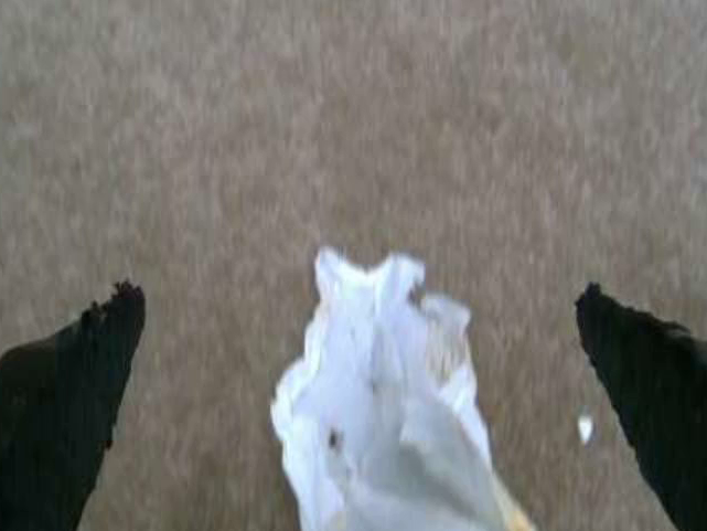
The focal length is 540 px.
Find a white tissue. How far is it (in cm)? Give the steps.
Pixel: (409, 519)
Edge pixels: (290, 483), (487, 437)
Span in the image = √((487 - 290)² + (483 - 437)²) = 202 px
True span ≈ 6.5 cm
Depth = focal length · true span / span in the image = 540 · 6.5 / 202 = 17.4 cm
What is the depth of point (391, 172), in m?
0.235
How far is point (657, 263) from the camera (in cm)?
22.2
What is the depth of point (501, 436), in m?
0.191
